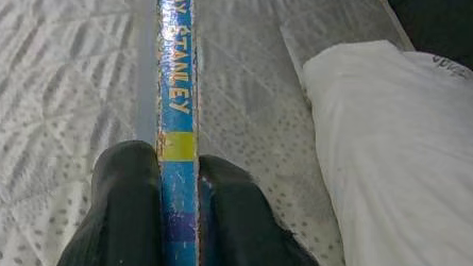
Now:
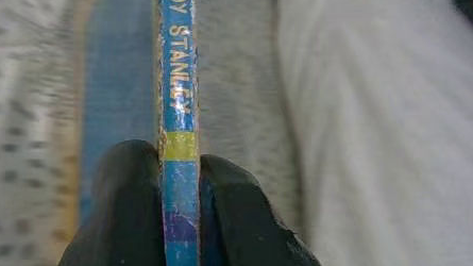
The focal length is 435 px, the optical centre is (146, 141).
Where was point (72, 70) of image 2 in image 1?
hidden
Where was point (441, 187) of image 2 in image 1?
out of view
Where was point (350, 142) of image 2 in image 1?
[366, 250]
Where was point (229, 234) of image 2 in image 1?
on the gripper
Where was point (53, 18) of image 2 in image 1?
hidden
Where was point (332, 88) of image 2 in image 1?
[353, 200]
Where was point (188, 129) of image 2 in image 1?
moved
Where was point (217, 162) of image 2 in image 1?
on the gripper
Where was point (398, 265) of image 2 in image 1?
out of view
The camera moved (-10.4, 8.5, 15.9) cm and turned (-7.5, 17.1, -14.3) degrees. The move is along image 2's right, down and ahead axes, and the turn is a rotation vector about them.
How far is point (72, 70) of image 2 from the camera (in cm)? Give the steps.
Same point in image 1: hidden, so can't triangulate
Estimated depth ≈ 28.9 cm
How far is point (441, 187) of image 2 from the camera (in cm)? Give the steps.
Same point in image 1: out of view, so can't triangulate
Estimated depth ≈ 29.4 cm
